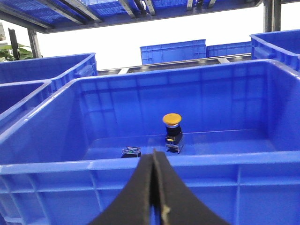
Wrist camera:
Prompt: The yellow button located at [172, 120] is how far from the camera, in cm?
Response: Looks like 46.6 cm.

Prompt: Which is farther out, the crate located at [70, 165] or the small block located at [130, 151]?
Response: It would be the small block.

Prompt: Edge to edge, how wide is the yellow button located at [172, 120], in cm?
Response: Maybe 3.8 cm.

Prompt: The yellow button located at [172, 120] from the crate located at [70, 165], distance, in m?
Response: Straight line: 0.270 m.

